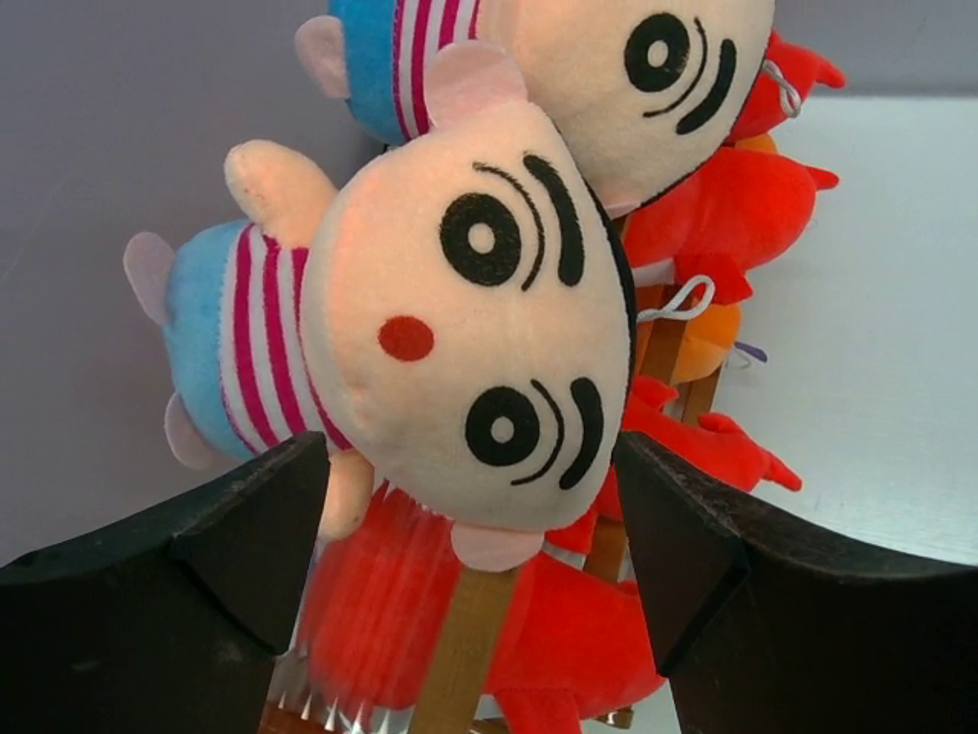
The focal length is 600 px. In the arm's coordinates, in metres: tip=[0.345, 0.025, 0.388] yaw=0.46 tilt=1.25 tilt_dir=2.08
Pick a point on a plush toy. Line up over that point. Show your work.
Plush toy: at (644, 83)
Going straight down, the gripper lands at: (480, 455)
Gap right in the picture ~ 0.055 m
Gap up in the picture ~ 0.115 m
Picture right, in the arm's axes = (cos(yaw), sin(yaw)) = (cos(0.46), sin(0.46)) = (0.896, 0.444)
Picture up, in the arm's axes = (-sin(yaw), cos(yaw)) = (-0.444, 0.896)
Move = gap right * picture right + gap up * picture up = 0.055 * (0.896, 0.444) + 0.115 * (-0.444, 0.896) = (-0.002, 0.127) m
Goal = tip + move = (0.345, 0.025) + (-0.002, 0.127) = (0.343, 0.152) m
Length of the move = sqrt((-0.002)**2 + 0.127**2) = 0.127 m
Lined up before the move (within 0.02 m)? 0.127 >= 0.02, so no
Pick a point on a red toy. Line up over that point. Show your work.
Red toy: at (806, 69)
Going straight down, the gripper lands at: (480, 455)
Gap right in the picture ~ 0.187 m
Gap up in the picture ~ 0.283 m
Picture right, in the arm's axes = (cos(yaw), sin(yaw)) = (cos(0.46), sin(0.46)) = (0.896, 0.444)
Picture up, in the arm's axes = (-sin(yaw), cos(yaw)) = (-0.444, 0.896)
Move = gap right * picture right + gap up * picture up = 0.187 * (0.896, 0.444) + 0.283 * (-0.444, 0.896) = (0.042, 0.337) m
Goal = tip + move = (0.345, 0.025) + (0.042, 0.337) = (0.387, 0.362) m
Length of the move = sqrt(0.042**2 + 0.337**2) = 0.340 m
Lined up before the move (within 0.02 m)? 0.340 >= 0.02, so no
